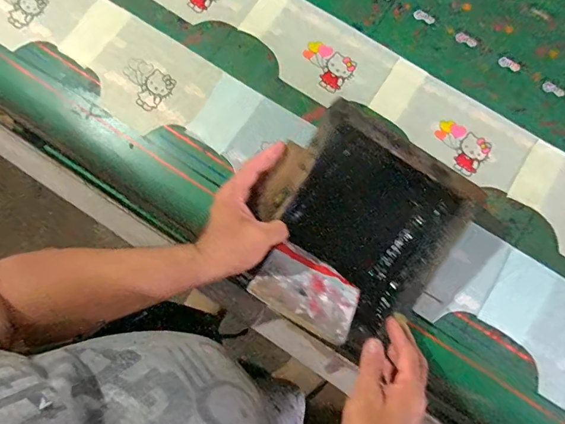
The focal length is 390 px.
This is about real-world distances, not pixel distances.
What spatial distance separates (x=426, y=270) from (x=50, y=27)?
2.238 ft

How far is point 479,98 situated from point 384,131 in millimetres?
221

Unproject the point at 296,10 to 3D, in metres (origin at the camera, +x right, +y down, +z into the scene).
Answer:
(0.022, -0.325, 0.632)

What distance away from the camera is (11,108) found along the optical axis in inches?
26.91

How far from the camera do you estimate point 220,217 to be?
446 mm

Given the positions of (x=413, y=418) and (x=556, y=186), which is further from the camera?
(x=556, y=186)

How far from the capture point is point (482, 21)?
24.76 inches

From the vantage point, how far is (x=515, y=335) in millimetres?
532

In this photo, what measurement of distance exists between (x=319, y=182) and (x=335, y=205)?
38mm

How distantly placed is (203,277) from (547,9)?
0.679 metres

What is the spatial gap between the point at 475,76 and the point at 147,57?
512 millimetres

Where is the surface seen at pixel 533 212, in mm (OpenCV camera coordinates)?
(365, 1, 570)

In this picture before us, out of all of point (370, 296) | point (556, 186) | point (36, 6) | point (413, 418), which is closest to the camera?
point (413, 418)

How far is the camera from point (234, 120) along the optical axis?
0.597 m

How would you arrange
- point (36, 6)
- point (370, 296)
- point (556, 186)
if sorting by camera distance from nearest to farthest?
point (370, 296), point (556, 186), point (36, 6)

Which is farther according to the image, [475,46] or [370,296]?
[475,46]

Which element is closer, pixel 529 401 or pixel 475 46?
pixel 529 401

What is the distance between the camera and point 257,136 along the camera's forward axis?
1.944 ft

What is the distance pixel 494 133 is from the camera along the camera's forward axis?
591 mm

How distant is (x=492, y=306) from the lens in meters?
0.541

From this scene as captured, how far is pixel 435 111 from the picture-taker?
0.598 metres

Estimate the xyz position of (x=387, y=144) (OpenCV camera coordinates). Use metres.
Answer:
(0.131, -0.084, 0.490)

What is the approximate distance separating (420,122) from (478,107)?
9.2 cm
